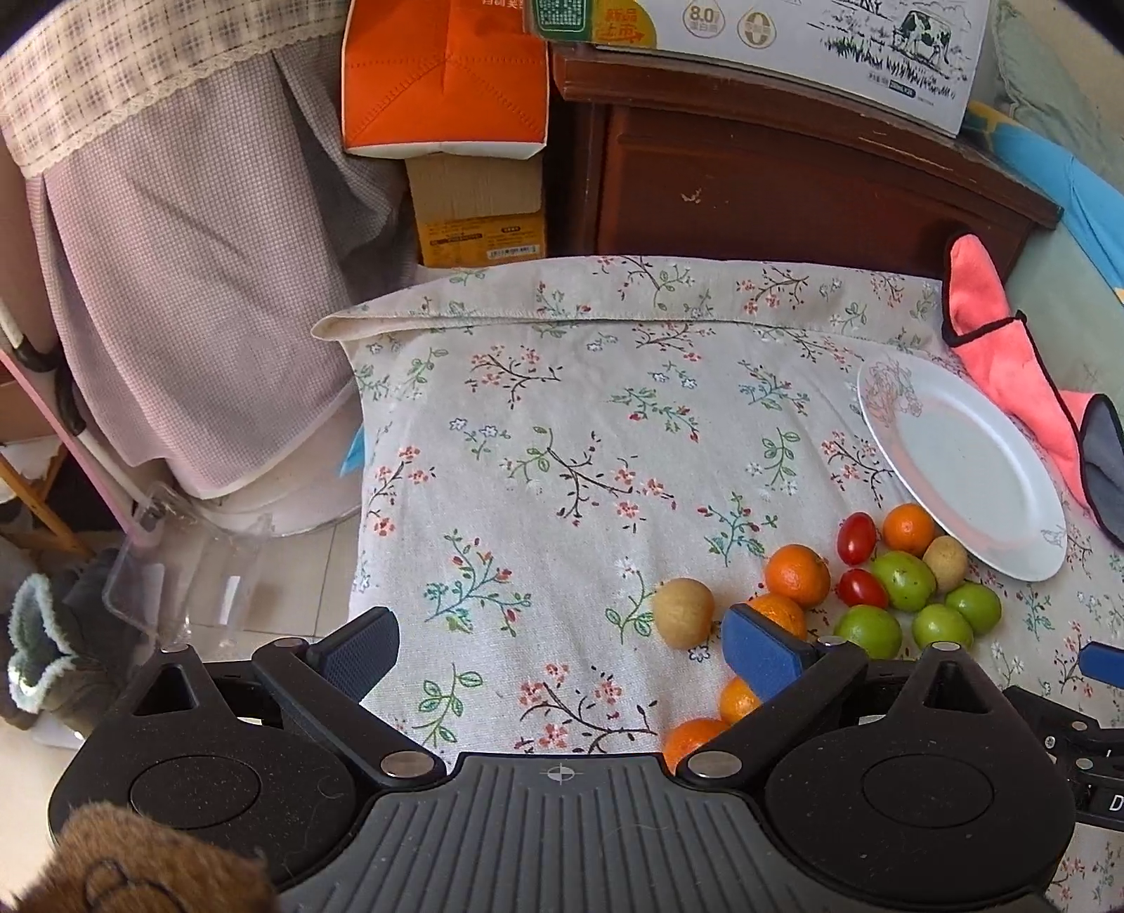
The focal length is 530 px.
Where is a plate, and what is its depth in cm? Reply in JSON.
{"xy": [962, 458], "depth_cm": 28.7}
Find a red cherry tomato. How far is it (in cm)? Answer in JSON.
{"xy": [856, 540], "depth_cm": 23.3}
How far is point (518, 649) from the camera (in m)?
0.21
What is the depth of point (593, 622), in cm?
22.3
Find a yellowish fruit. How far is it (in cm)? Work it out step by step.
Position in the image: (681, 603)
Edges: (683, 578), (683, 649)
Size in pixels = 649 - 578 = 71 px
Actual size: about 3.0 cm
Distance = focal length * actual size / size in pixels = 530 * 3.0 / 71 = 22.4 cm
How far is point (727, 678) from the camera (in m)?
0.21
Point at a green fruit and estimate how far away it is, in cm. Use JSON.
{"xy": [868, 626], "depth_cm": 19.5}
